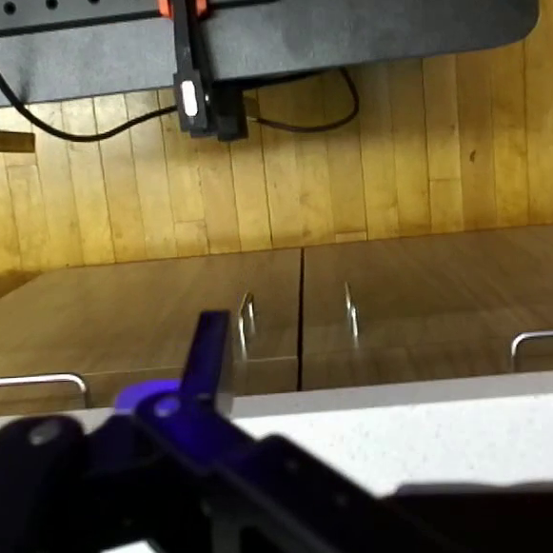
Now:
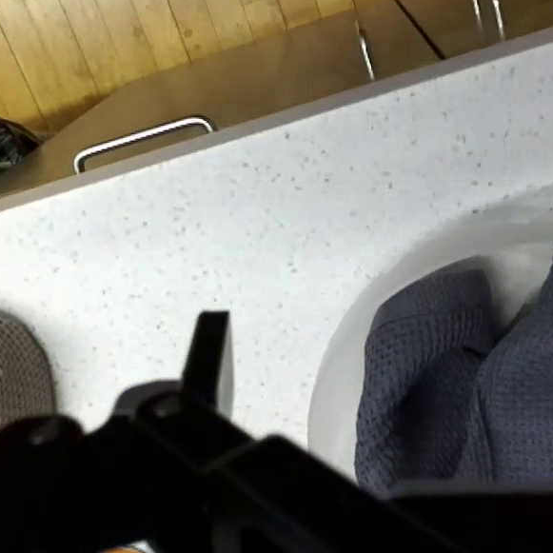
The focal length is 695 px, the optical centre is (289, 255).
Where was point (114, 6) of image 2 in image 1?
[57, 198]
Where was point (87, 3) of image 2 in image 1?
[33, 190]
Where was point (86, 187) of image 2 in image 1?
out of view
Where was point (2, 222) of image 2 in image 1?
out of view
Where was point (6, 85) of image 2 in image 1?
out of view
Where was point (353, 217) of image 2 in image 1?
hidden
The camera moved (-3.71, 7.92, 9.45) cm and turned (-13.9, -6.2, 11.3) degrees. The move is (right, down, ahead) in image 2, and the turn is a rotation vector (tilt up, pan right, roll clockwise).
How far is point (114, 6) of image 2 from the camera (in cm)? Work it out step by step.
In image 1: (57, 198)
Lens distortion: small
With the camera's turn undone = (57, 198) rotated by (13.9, 6.2, -11.3) degrees = (107, 68)
Disparity in y = 68 - 6 = 62 px
Pixels from centre = 68 - 255 = -187 px
Depth = (focal length × move down - pixels from centre × move ahead) / disparity = (695 × 7.92 - (-187) × 9.45) / 62 = (5504.4 - (-1767.15)) / 62 = 7271.55 / 62 = 117.3 cm
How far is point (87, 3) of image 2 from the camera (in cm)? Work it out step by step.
In image 1: (33, 190)
Lens distortion: small
With the camera's turn undone = (33, 190) rotated by (13.9, 6.2, -11.3) degrees = (82, 65)
Disparity in y = 65 - 3 = 62 px
Pixels from centre = 65 - 255 = -190 px
Depth = (focal length × move down - pixels from centre × move ahead) / disparity = (695 × 7.92 - (-190) × 9.45) / 62 = (5504.4 - (-1795.5)) / 62 = 7299.9 / 62 = 117.7 cm
